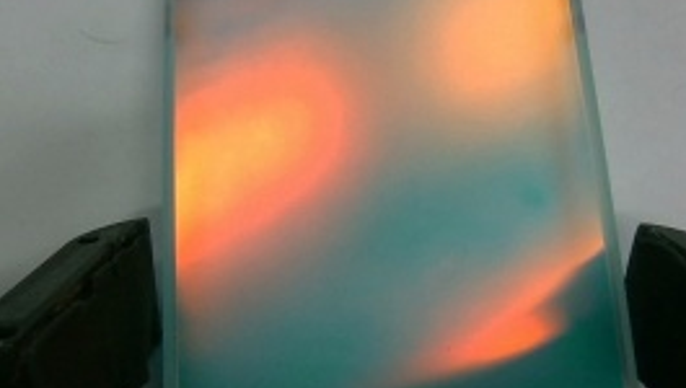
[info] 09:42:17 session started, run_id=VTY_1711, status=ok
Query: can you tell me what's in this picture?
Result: a flat, glossy rectangular panel with blurry teal and orange colors lies on a pale surface, with a dark gripper finger on each side.
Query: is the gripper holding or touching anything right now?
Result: it doesn't look like it's gripping anything, though a shiny flat panel sits between its fingers.
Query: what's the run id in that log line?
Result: the run id is VTY_1711.
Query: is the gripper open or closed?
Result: it's open, with its two fingers spread wide apart.
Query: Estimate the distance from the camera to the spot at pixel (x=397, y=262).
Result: 3.4 inches
